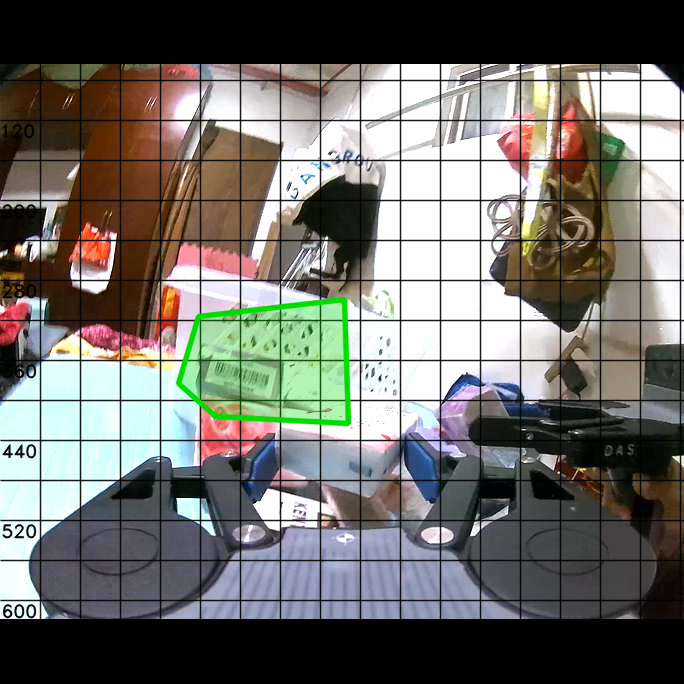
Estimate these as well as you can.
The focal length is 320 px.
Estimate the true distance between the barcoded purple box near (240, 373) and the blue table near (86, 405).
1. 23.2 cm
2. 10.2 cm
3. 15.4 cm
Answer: 3. 15.4 cm
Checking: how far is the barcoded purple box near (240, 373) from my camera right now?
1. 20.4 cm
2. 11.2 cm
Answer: 1. 20.4 cm
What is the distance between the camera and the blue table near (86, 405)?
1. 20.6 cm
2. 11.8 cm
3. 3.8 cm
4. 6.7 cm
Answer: 1. 20.6 cm
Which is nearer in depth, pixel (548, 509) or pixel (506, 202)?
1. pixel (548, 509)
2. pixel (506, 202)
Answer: 1. pixel (548, 509)
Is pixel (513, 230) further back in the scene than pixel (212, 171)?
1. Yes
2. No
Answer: 2. No
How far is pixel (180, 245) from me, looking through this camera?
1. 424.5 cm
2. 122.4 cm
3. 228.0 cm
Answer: 3. 228.0 cm
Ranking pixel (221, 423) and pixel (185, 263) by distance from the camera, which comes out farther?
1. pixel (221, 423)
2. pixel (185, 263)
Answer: 2. pixel (185, 263)
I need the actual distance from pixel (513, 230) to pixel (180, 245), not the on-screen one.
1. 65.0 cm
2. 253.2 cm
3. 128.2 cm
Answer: 2. 253.2 cm
